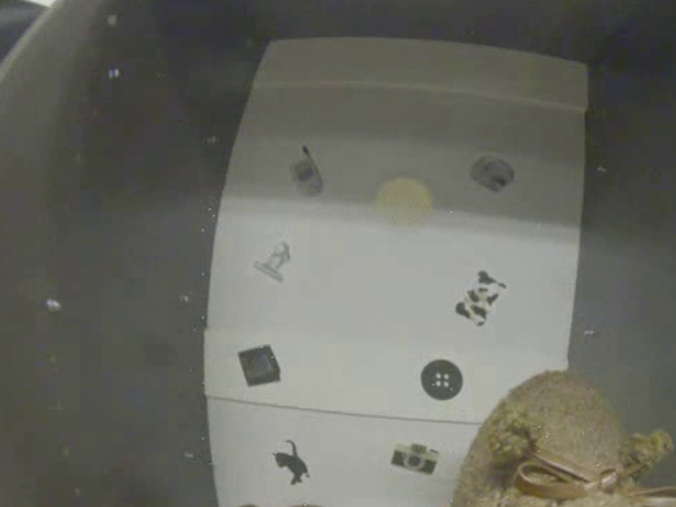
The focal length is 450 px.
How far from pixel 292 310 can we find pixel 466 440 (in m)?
0.219

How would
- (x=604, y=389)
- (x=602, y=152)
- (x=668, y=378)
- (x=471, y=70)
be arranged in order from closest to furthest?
(x=668, y=378) < (x=604, y=389) < (x=602, y=152) < (x=471, y=70)

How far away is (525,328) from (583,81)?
0.326 metres

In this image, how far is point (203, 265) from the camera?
0.432 meters

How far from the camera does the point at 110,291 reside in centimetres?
28.8

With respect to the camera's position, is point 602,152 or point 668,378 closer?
point 668,378

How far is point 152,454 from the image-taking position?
12.57 inches

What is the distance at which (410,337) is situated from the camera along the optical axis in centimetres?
40.2

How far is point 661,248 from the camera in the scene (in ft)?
0.746

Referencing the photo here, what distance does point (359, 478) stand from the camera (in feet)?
1.262

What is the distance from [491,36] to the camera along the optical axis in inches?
16.38

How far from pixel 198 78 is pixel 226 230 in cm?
17.9

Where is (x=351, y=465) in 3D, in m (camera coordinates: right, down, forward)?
(0.004, 0.230, 0.389)

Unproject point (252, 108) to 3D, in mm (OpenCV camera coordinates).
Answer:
(-103, -186, 475)

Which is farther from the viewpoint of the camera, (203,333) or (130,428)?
(203,333)

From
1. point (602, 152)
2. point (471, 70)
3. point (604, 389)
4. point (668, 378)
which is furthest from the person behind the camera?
point (471, 70)

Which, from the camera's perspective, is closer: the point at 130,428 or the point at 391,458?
the point at 130,428

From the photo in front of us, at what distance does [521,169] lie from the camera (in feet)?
1.362

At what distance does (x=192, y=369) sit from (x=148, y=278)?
0.125m

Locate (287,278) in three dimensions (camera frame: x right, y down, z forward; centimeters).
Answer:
(-4.9, 2.6, 43.5)

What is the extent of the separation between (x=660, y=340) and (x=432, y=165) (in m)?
0.287

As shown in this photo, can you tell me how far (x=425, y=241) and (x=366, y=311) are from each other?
93mm

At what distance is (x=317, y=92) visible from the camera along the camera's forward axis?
0.468 m
